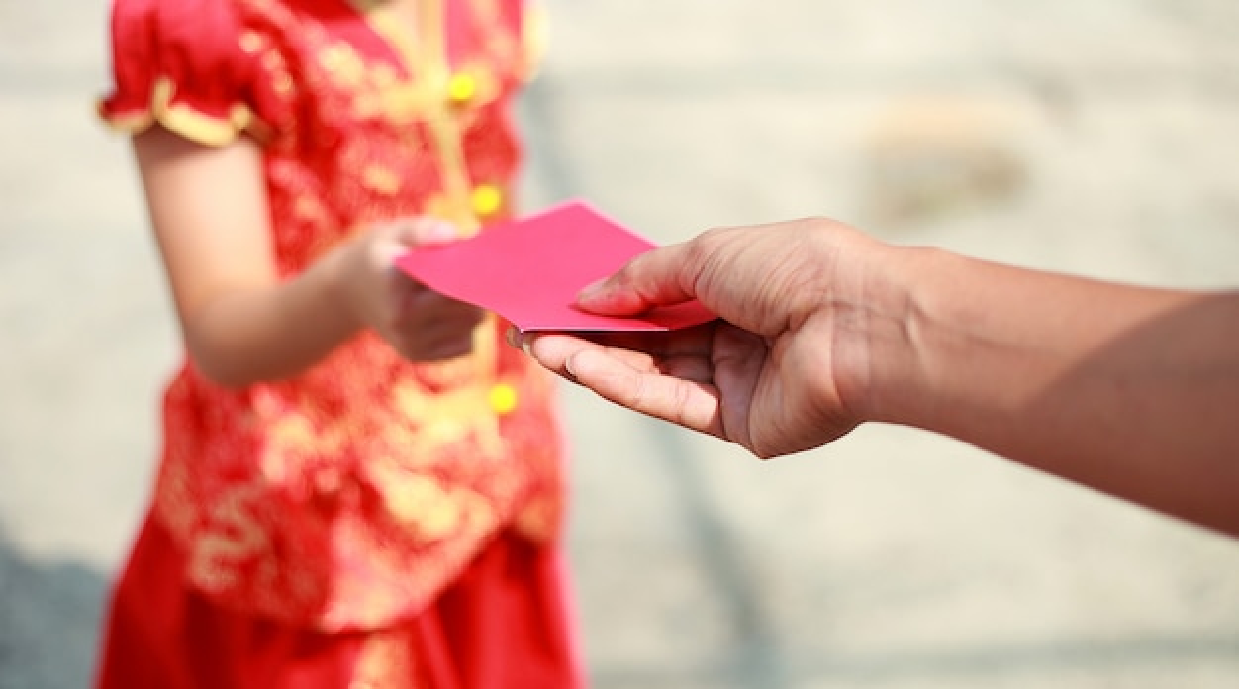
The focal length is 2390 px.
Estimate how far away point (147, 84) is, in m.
0.96
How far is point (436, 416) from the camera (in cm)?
105.2
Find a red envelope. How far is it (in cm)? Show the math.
Position in the image: (543, 272)
Edges: (396, 260), (713, 315)
Apparent size = √((713 - 396)² + (315 - 260)²) = 322 px
Physical size ≈ 12.5 cm
Depth = focal length · physical size / apparent size = 2390 · 12.5 / 322 = 92.8 cm
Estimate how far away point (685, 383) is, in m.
0.89
